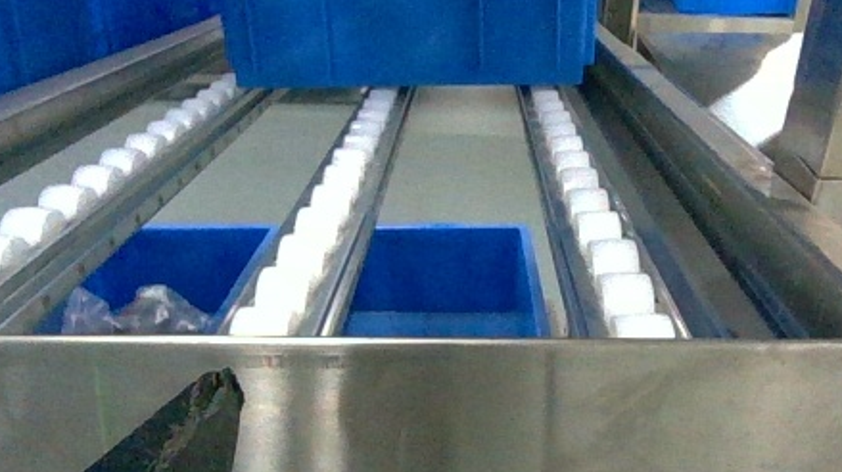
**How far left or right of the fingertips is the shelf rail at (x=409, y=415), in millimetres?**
Just about 32mm to the left.

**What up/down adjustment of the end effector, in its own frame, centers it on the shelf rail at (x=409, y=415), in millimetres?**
Move the gripper 98mm down.

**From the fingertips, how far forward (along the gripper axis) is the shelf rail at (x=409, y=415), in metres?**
About 0.100m along the axis.

